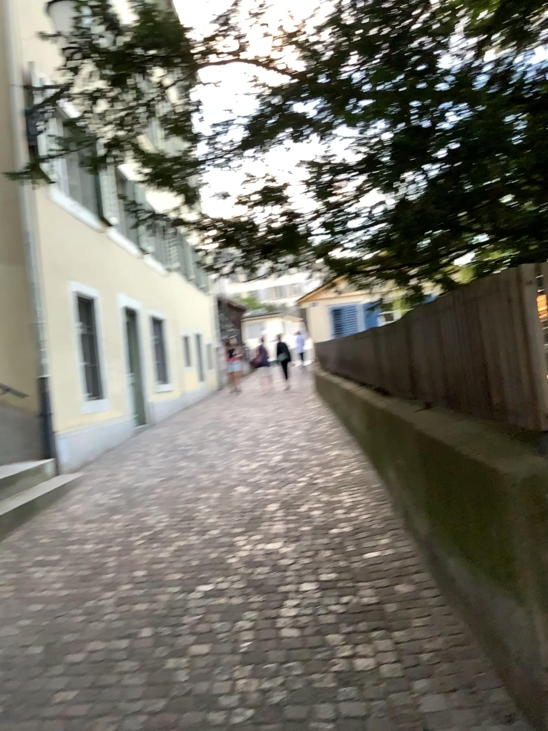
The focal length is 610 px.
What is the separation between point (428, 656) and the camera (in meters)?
2.63

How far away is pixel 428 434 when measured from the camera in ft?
9.87

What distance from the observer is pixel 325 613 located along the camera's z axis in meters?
3.12

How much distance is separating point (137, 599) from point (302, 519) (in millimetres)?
1585

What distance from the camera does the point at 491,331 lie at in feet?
8.46

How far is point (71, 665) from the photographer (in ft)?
9.12

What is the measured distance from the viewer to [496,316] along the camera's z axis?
100 inches

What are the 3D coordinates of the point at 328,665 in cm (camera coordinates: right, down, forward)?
(24, 133, 265)

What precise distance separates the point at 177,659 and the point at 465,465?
1571mm

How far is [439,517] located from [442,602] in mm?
457

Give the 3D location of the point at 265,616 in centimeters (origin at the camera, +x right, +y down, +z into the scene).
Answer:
(-4, 133, 315)

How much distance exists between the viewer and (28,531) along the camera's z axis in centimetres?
469

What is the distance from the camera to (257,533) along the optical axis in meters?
4.43

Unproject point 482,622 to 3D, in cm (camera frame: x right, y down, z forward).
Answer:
(82, 104, 239)

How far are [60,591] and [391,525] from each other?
85.7 inches

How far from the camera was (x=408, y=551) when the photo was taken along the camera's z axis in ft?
12.2

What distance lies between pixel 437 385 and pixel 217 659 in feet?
5.63
